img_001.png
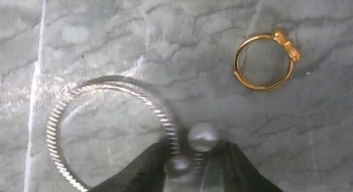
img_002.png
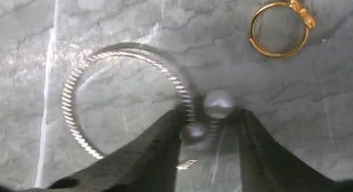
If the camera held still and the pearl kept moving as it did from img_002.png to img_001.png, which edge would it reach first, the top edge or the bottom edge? the bottom edge
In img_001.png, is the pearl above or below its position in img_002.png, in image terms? below
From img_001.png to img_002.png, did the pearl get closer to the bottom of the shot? no
